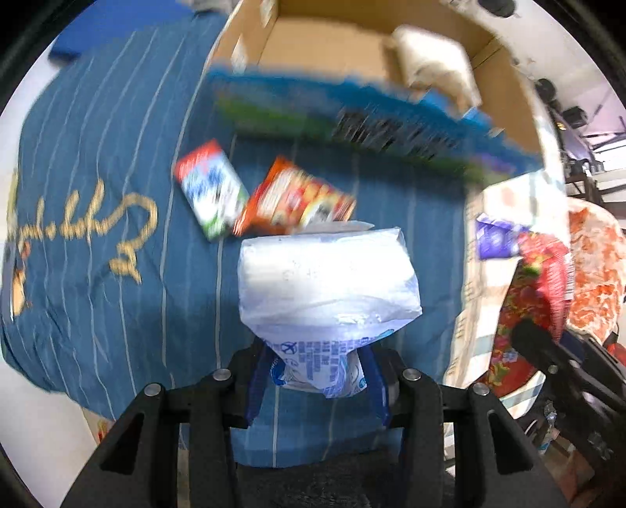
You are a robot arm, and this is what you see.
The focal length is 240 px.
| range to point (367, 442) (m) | 0.256 |
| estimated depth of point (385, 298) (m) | 0.080 |
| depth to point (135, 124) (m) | 0.189 |
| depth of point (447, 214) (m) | 0.244 |
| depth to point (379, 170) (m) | 0.231 |
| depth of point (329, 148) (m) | 0.223 |
